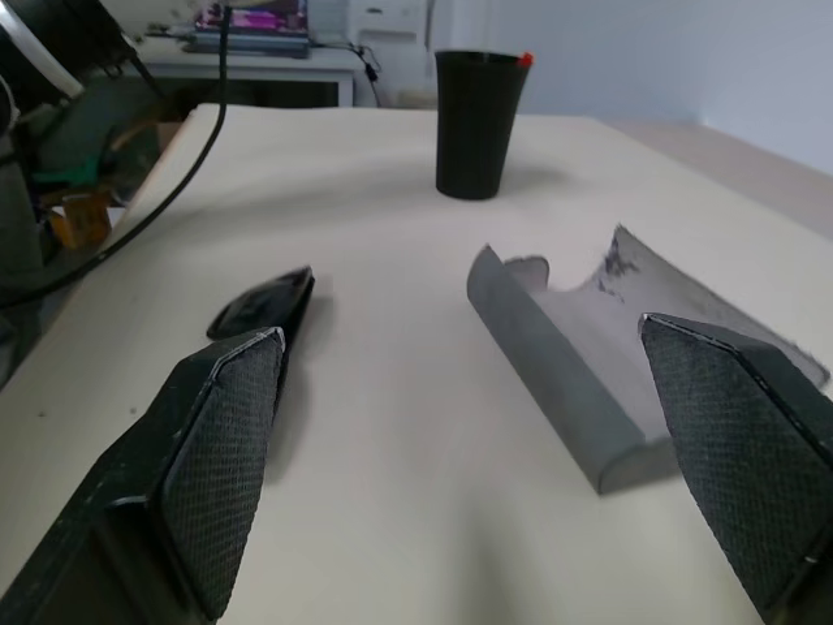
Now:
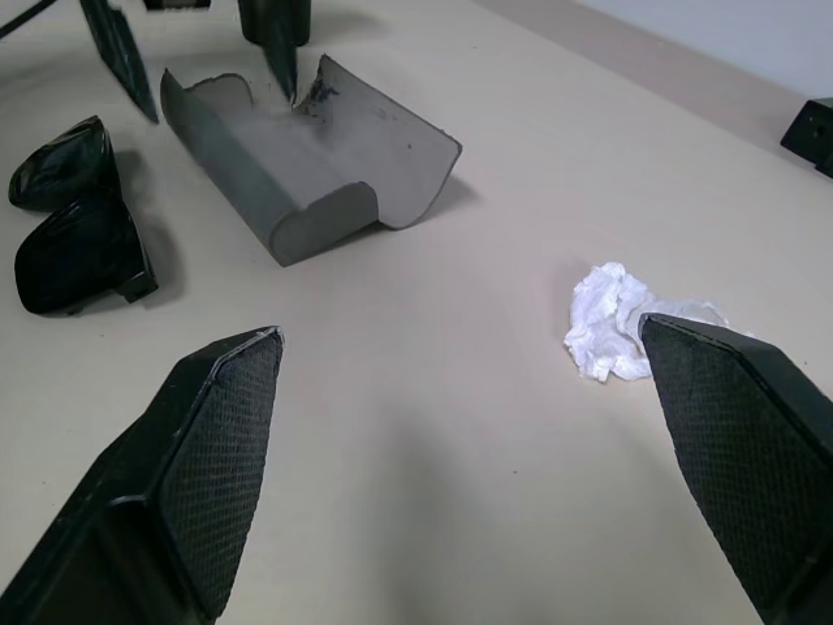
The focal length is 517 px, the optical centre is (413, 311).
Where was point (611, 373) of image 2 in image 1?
out of view
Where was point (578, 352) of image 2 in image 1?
out of view
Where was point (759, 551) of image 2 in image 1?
on the gripper
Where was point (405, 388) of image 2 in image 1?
out of view
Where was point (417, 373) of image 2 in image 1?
out of view
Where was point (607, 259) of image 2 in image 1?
out of view
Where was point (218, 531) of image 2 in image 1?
on the gripper
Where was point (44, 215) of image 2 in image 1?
hidden
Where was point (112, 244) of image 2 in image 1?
hidden
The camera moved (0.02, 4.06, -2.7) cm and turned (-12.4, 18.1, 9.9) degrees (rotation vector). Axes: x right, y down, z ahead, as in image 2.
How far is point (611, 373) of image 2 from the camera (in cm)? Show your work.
In image 1: out of view, so can't triangulate
Estimated depth: about 21.9 cm
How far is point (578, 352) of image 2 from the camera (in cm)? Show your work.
In image 1: out of view, so can't triangulate
Estimated depth: about 22.0 cm
